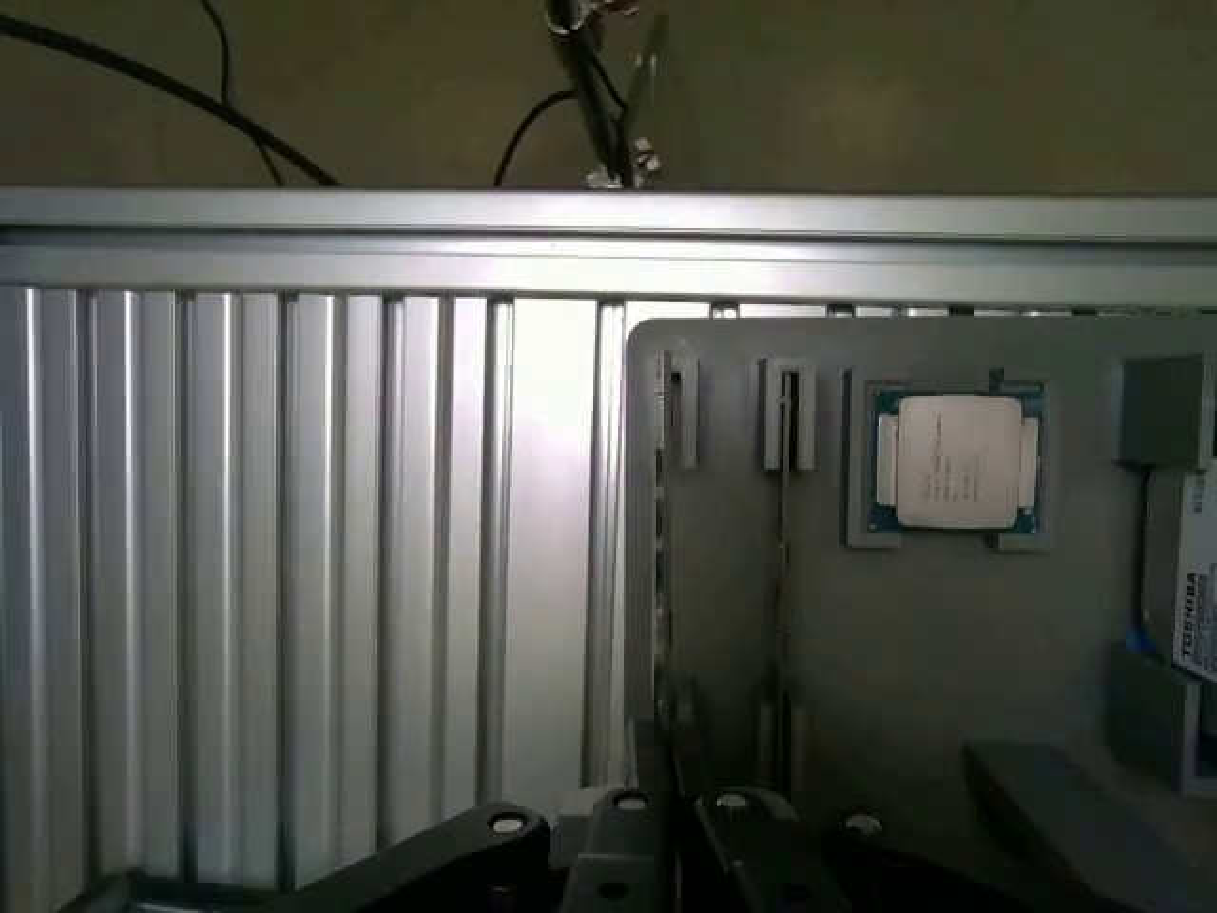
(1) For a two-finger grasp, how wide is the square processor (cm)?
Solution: 5.0cm
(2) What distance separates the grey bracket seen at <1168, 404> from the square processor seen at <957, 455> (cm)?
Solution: 5.9cm
